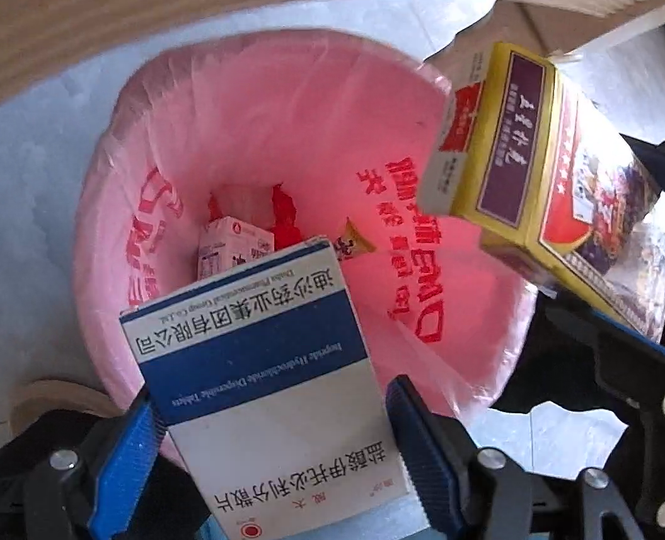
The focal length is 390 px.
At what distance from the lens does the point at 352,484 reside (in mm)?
102

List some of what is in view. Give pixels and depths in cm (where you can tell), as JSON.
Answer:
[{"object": "blue-and-white medicine box", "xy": [262, 386], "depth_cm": 10.0}, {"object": "pink-lined trash bin", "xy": [407, 90], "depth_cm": 22.0}, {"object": "worktop", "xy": [92, 8]}]

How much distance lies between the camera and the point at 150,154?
0.585 feet

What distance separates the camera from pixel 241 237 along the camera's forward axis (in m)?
0.34

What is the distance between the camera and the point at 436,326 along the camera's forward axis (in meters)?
0.29

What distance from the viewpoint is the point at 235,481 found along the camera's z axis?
3.82 inches

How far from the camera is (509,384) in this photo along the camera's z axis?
1.163 feet

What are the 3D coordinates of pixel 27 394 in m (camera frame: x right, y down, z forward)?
(-0.352, 0.145, 0.333)

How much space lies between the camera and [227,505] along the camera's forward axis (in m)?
0.10

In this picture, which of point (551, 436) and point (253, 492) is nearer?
point (253, 492)

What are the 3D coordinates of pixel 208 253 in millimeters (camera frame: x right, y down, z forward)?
(-108, -15, 329)

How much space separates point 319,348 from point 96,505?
6.8 cm

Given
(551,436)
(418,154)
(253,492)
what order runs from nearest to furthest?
(253,492) → (418,154) → (551,436)

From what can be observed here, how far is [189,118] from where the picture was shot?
18.6 cm

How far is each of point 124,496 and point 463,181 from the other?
11.0 centimetres

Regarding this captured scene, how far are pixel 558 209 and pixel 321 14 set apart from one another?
1.705 feet

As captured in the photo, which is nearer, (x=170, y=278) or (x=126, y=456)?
(x=126, y=456)

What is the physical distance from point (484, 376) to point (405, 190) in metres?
0.16
